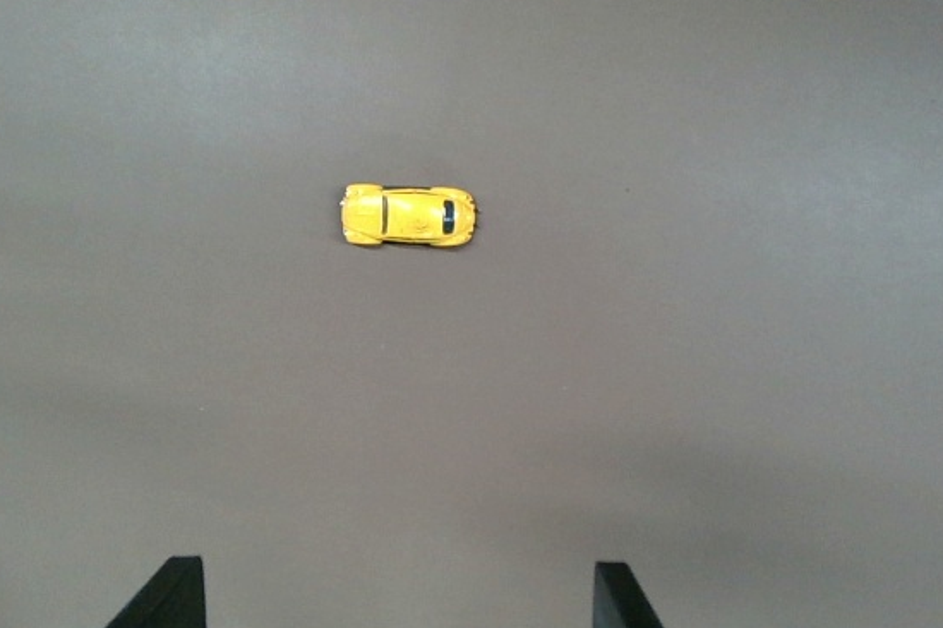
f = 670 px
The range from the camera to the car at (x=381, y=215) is 51.9 cm.
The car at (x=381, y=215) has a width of 4.3 cm.
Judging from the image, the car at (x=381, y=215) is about 10.6 cm long.
